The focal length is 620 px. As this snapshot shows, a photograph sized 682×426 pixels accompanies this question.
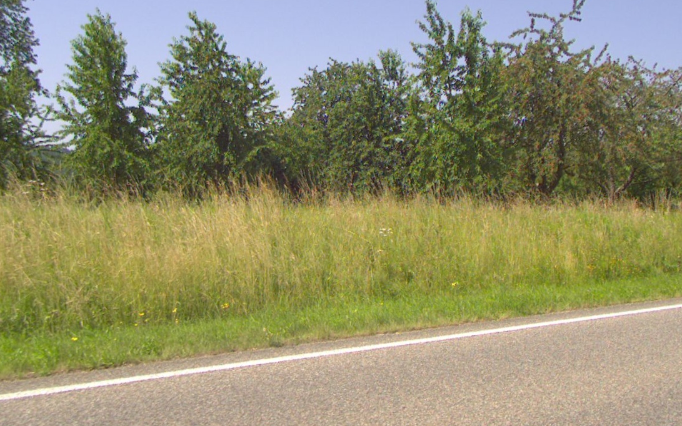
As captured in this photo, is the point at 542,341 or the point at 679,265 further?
the point at 679,265

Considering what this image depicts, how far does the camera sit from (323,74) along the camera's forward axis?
44.9 metres

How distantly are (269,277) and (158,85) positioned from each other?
657 inches

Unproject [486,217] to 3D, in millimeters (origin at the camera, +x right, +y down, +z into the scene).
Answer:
(3329, 89, 14691)

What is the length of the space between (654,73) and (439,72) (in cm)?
1813

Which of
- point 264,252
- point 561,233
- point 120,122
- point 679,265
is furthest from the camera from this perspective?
point 120,122

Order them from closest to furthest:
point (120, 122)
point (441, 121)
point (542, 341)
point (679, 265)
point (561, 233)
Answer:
point (542, 341)
point (561, 233)
point (679, 265)
point (441, 121)
point (120, 122)

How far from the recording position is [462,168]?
2511cm

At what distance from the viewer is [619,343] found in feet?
22.6

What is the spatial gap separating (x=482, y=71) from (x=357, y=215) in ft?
41.7

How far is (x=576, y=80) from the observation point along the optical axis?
26.2 meters

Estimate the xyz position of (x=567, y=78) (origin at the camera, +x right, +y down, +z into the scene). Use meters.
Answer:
(9.70, -5.61, 27.68)

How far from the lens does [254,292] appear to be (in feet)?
29.4

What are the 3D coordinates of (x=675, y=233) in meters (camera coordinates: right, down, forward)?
(8.01, 0.48, 15.78)

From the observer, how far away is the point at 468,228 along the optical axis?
1237 cm

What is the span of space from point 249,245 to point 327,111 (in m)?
28.2

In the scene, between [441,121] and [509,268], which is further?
[441,121]

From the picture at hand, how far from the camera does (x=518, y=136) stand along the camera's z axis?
93.0 ft

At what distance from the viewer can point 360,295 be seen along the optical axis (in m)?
9.70

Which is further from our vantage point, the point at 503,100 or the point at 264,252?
the point at 503,100

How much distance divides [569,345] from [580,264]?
7083 mm

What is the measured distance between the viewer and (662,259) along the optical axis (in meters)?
14.9

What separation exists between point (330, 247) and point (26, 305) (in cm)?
471
